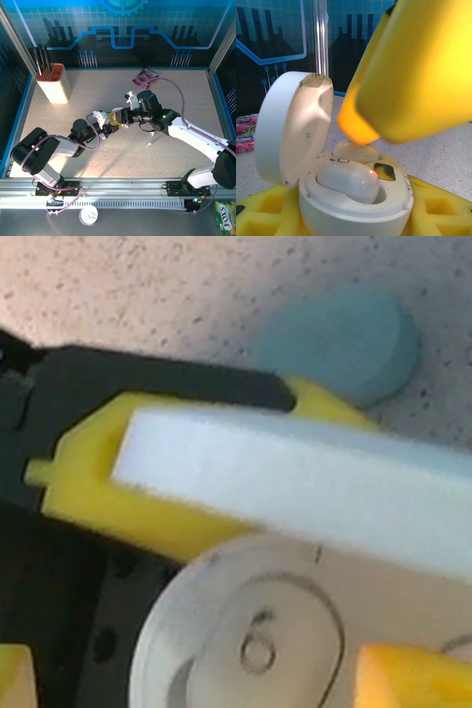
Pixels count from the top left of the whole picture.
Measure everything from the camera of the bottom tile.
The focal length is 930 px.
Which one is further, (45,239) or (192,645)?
(45,239)

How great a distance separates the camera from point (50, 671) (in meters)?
0.17

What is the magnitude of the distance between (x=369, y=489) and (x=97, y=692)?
109mm

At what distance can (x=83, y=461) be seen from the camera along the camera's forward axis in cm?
13.1

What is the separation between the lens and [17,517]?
0.513ft

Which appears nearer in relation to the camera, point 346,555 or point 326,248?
point 346,555

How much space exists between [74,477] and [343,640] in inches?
1.77

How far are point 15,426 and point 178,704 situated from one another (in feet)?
0.16

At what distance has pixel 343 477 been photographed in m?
0.08

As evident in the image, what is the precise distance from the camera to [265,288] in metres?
0.38

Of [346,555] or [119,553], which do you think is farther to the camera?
[119,553]

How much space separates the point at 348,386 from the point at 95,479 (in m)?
0.20

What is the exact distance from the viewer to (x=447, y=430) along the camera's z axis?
32.2cm

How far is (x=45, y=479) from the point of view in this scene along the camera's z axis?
13.2 centimetres

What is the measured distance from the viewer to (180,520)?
0.416 ft

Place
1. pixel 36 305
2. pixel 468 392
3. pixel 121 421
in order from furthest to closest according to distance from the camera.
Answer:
pixel 36 305, pixel 468 392, pixel 121 421

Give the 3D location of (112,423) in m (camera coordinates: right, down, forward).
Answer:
(-0.018, -0.007, 0.132)

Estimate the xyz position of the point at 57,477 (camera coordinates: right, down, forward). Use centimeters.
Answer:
(-2.5, 0.1, 13.2)

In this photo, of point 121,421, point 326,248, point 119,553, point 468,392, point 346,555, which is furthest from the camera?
point 326,248

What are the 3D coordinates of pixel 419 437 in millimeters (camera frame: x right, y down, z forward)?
(63, -12, 327)

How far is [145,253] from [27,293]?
7.5cm

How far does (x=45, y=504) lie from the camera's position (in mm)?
131
